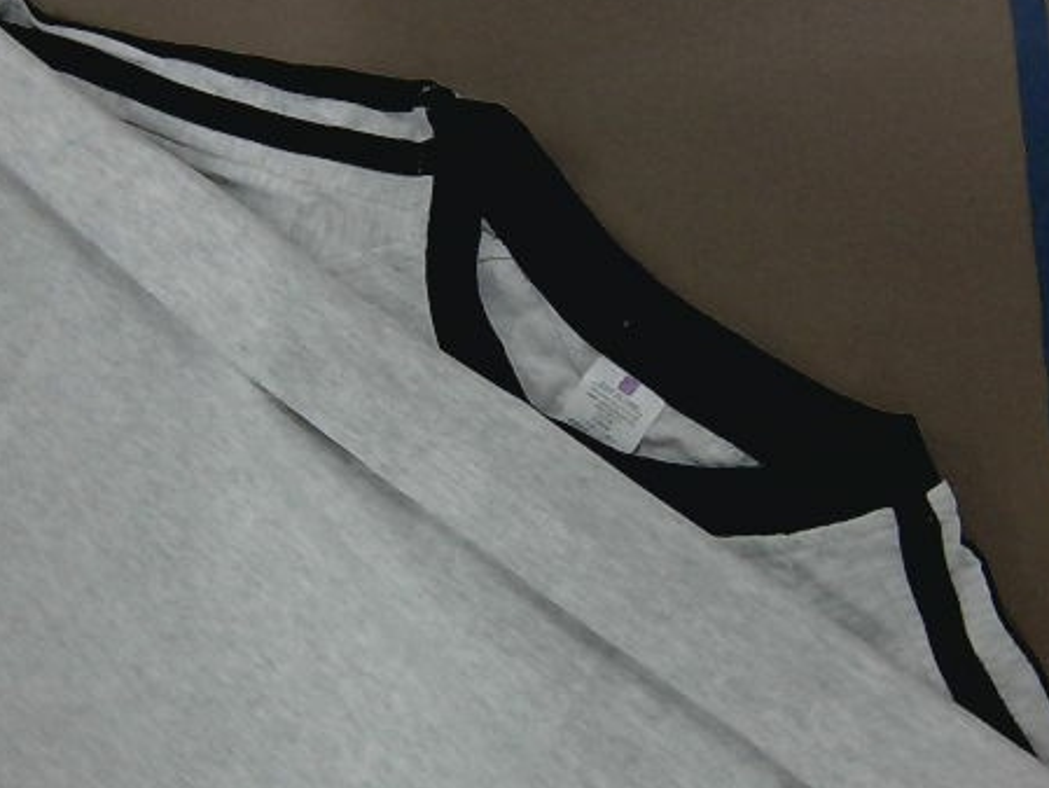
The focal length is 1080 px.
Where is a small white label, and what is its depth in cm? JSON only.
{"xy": [608, 405], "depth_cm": 33.4}
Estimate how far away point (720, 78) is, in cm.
33.4
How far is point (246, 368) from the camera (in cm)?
35.0
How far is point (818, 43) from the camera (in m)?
0.33
